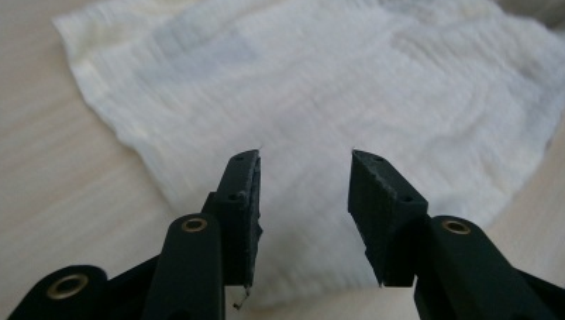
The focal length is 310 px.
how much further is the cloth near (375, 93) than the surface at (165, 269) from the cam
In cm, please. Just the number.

13.5

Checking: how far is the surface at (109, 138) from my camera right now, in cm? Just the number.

16.2

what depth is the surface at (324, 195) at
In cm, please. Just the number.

15.6

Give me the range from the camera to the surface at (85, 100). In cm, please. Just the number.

17.3

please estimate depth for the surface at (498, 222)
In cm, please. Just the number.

15.6

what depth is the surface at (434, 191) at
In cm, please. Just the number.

16.2

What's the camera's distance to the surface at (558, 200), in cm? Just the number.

16.4

